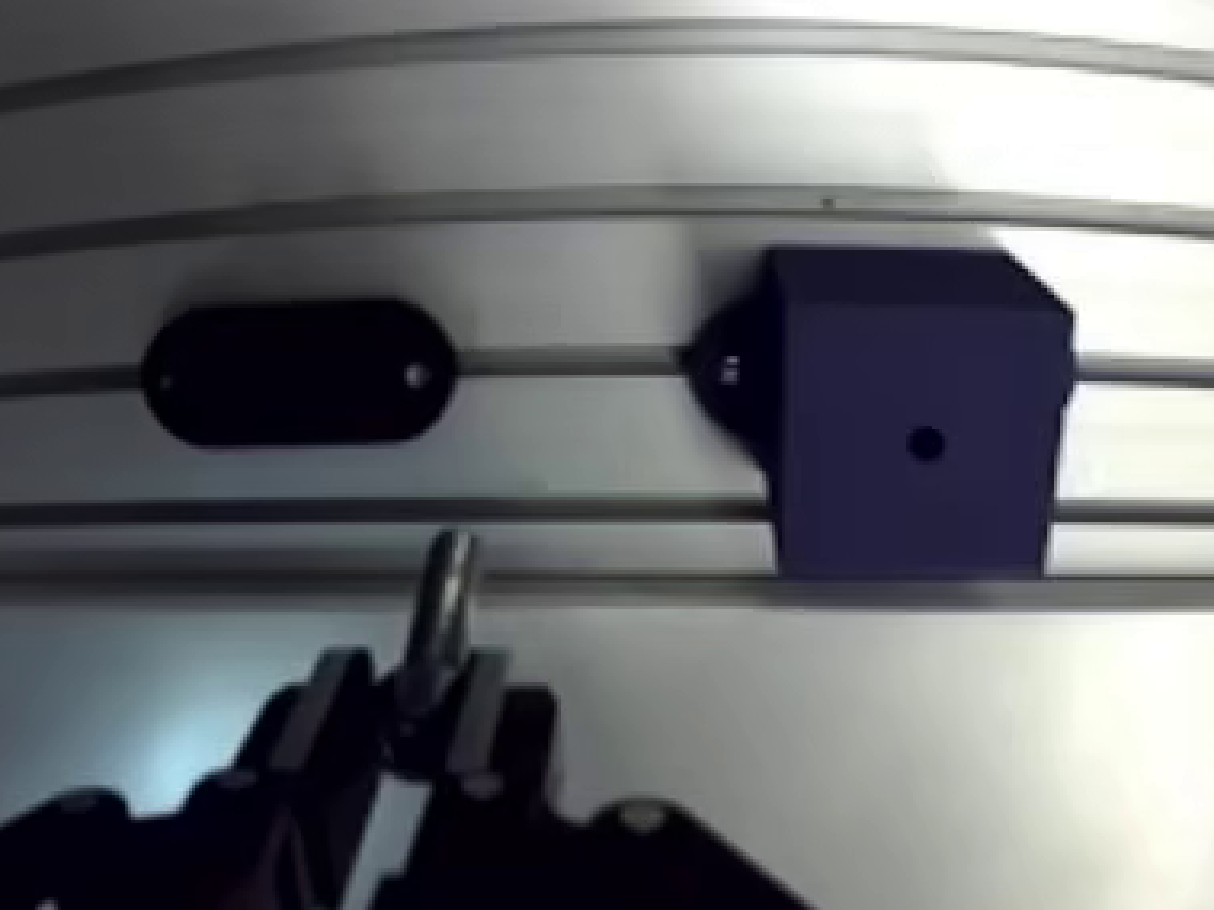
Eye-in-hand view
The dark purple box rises 68 mm from the table.
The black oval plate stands 22 mm high.
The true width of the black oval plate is 43 mm.
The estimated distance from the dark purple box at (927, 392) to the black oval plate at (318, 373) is 182 mm.
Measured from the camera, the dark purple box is 303 mm away.
